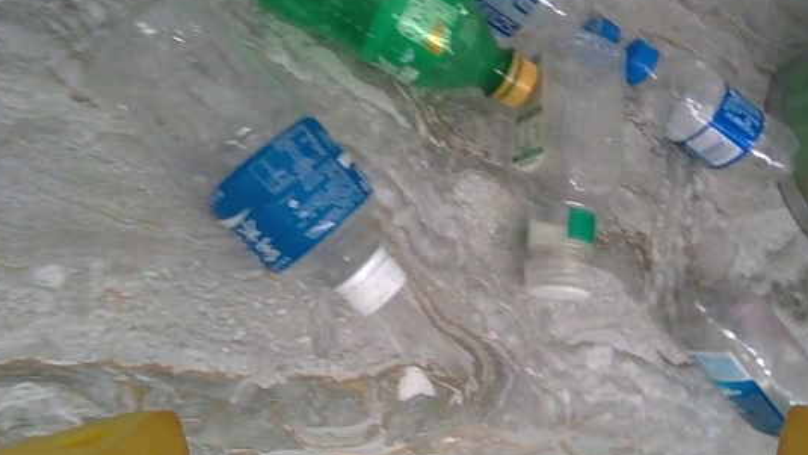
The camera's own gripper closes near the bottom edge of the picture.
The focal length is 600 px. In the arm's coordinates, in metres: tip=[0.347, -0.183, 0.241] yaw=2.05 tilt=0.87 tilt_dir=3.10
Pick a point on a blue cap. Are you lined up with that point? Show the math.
Blue cap: at (642, 53)
Spot straight below the gripper: (241, 407)
Gap right in the picture ≈ 0.241 m
Gap up in the picture ≈ 0.238 m
Picture right, in the arm's axes = (cos(yaw), sin(yaw)) = (cos(2.05), sin(2.05)) = (-0.461, 0.887)
Picture up, in the arm's axes = (-sin(yaw), cos(yaw)) = (-0.887, -0.461)
Move = gap right × picture right + gap up × picture up = 0.241 × (-0.461, 0.887) + 0.238 × (-0.887, -0.461) = (-0.322, 0.104) m
Goal = tip + move = (0.347, -0.183) + (-0.322, 0.104) = (0.025, -0.079) m
Length of the move = √((-0.322)² + 0.104²) = 0.338 m
Lined up (within 0.02 m)? 0.338 ≥ 0.02, so no
